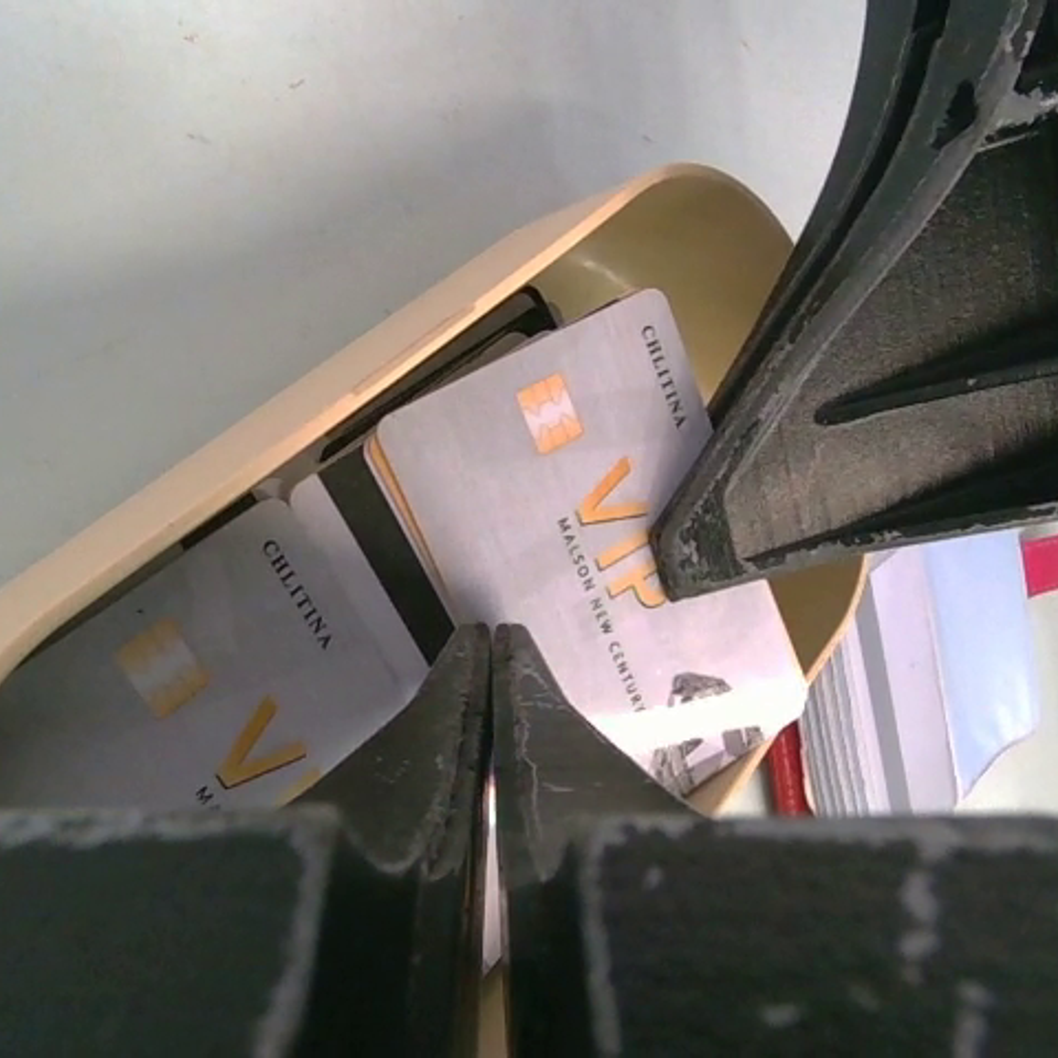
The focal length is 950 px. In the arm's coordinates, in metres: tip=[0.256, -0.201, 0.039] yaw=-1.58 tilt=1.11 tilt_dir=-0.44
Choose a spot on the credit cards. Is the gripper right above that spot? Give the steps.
Credit cards: pixel (554, 519)
Where the gripper would land: (373, 639)
Error right in the picture: about 0.014 m
Error up in the picture: about 0.021 m
Picture right, in the arm's axes = (cos(yaw), sin(yaw)) = (cos(-1.58), sin(-1.58)) = (-0.009, -1.000)
Picture up, in the arm's axes = (-sin(yaw), cos(yaw)) = (1.000, -0.009)
Move = error right * picture right + error up * picture up = 0.014 * (-0.009, -1.000) + 0.021 * (1.000, -0.009) = (0.021, -0.014) m
Goal = tip + move = (0.256, -0.201) + (0.021, -0.014) = (0.277, -0.215) m
Length of the move = sqrt(0.021^2 + (-0.014)^2) = 0.025 m
Lined up (within 0.02 m)? 0.025 >= 0.02, so no
